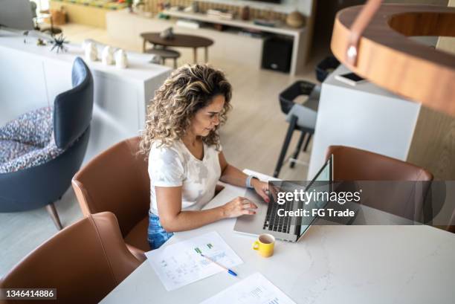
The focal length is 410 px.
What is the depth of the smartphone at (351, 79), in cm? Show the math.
Opposite edges: (334, 76), (365, 80)
True span across the view ≈ 22.3 cm
Apparent span = √((365 − 334)² + (80 − 76)²) = 31 px
Distance from the camera = focal length × true span / apparent span = 410 × 22.3 / 31 = 294.9 cm
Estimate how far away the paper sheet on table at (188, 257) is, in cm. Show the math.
Opposite edges: (155, 272), (228, 245)
True span across the view ≈ 29.5 cm
Apparent span = √((228 − 155)² + (272 − 245)²) = 78 px
Distance from the camera = focal length × true span / apparent span = 410 × 29.5 / 78 = 155.1 cm
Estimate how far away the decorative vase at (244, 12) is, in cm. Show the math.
Opposite edges: (245, 5), (245, 20)
True span across the view ≈ 23.8 cm
Apparent span = 20 − 5 = 15 px
Distance from the camera = focal length × true span / apparent span = 410 × 23.8 / 15 = 650.5 cm
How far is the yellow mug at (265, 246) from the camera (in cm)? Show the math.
Opposite edges: (265, 233), (265, 257)
True span across the view ≈ 9.3 cm
Apparent span = 257 − 233 = 24 px
Distance from the camera = focal length × true span / apparent span = 410 × 9.3 / 24 = 158.9 cm
